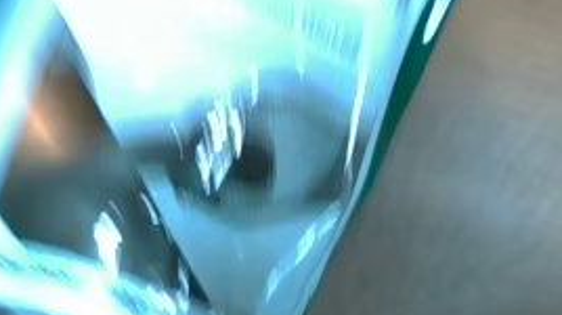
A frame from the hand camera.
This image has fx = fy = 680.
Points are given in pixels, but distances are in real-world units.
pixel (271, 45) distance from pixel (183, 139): 1.9 cm
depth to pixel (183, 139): 10.2 cm
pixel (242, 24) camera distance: 10.1 cm
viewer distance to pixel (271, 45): 10.3 cm
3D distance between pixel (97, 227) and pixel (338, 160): 3.8 cm
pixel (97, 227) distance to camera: 10.1 cm
